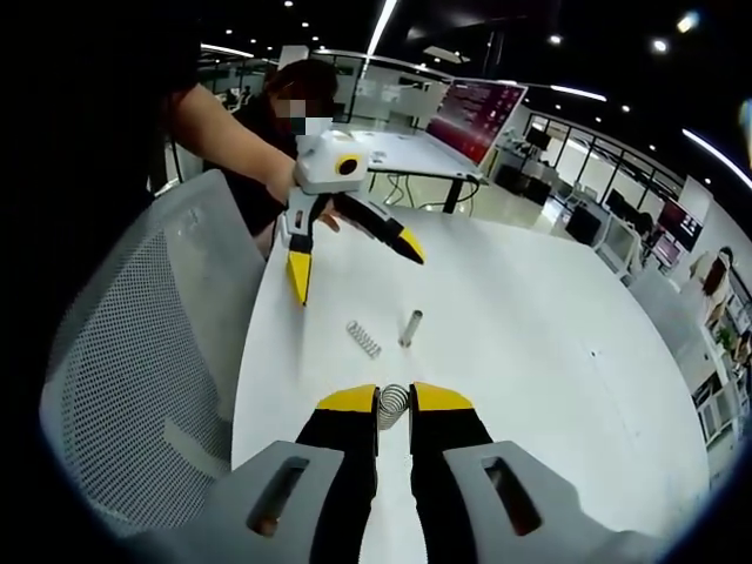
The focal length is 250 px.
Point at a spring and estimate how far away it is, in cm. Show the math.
Location: (356, 331)
Opposite edges: (348, 323), (378, 355)
Size in pixels = √((378 - 348)² + (355 - 323)²) = 44 px
True size ≈ 5.4 cm
Depth = focal length × true size / size in pixels = 250 × 5.4 / 44 = 30.7 cm
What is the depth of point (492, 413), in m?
0.249
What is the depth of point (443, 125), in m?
0.608
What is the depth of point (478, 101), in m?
0.475
